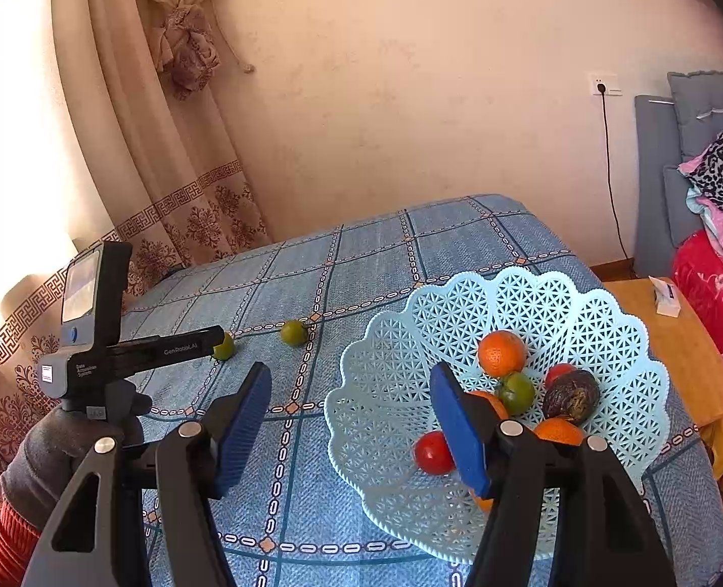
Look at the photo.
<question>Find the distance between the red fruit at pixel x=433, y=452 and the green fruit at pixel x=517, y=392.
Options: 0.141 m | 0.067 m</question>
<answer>0.067 m</answer>
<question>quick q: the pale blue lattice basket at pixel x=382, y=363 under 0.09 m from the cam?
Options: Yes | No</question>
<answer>No</answer>
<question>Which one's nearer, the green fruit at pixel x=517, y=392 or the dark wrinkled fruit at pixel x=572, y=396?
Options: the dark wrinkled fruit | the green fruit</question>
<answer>the dark wrinkled fruit</answer>
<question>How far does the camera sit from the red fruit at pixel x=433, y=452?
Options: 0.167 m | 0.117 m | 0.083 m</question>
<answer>0.167 m</answer>
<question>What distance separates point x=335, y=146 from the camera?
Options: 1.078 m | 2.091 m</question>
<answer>1.078 m</answer>
